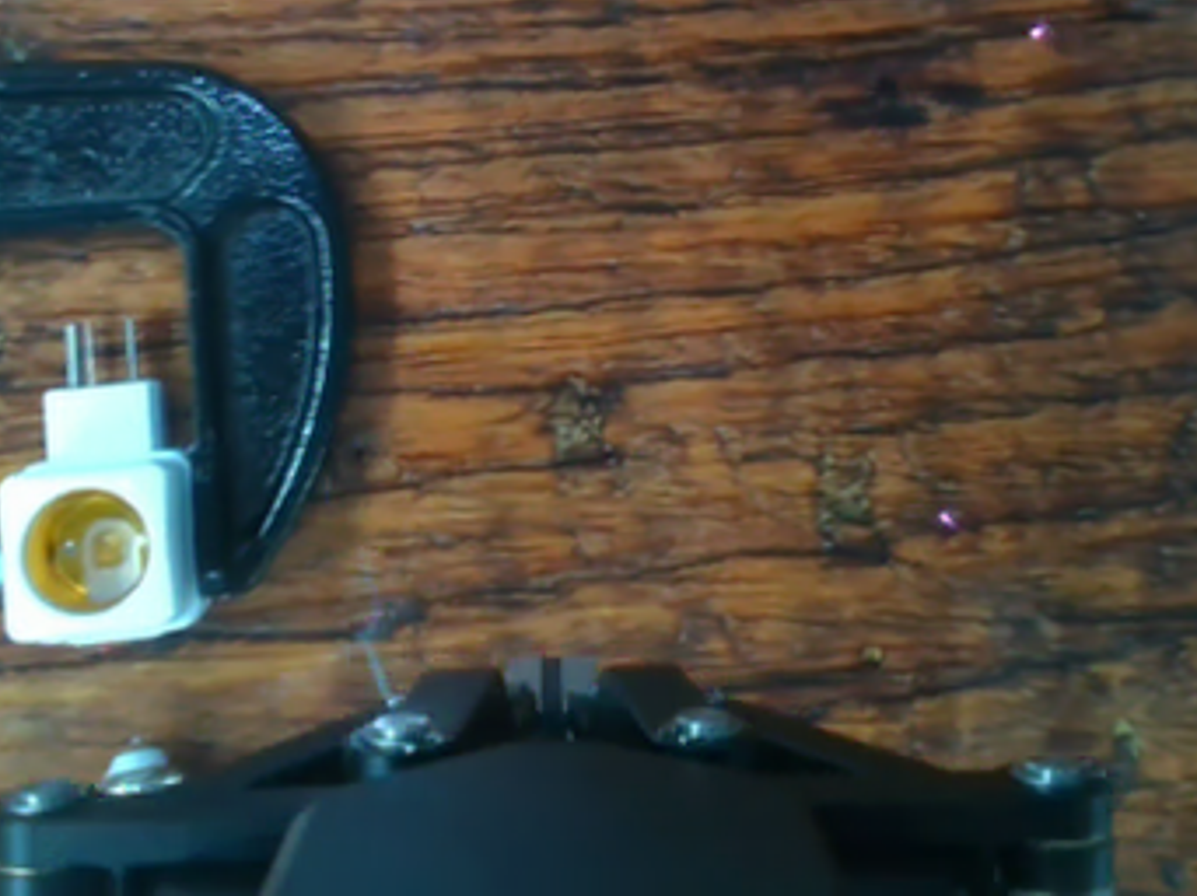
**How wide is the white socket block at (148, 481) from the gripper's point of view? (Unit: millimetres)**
around 42 mm

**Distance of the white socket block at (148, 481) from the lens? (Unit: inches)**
around 14.9 in

